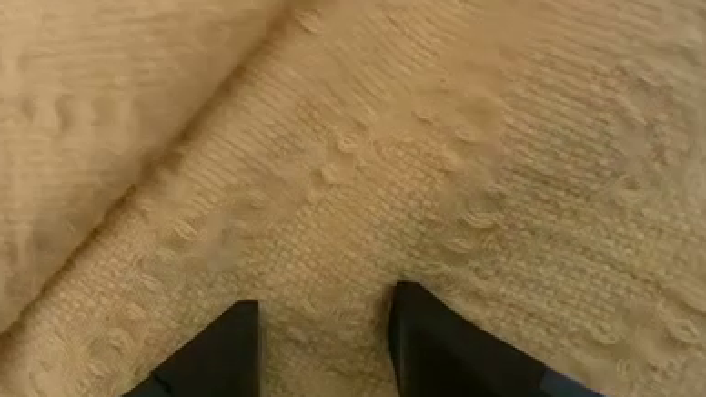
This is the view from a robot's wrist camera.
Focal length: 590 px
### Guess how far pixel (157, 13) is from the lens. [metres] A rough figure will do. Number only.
0.10

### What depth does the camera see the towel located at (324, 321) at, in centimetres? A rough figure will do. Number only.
10

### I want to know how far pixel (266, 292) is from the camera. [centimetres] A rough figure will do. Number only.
10

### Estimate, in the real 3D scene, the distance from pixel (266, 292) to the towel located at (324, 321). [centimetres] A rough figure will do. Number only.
1

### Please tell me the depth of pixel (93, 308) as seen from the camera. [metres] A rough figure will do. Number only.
0.11

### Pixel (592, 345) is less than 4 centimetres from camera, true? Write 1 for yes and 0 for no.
0

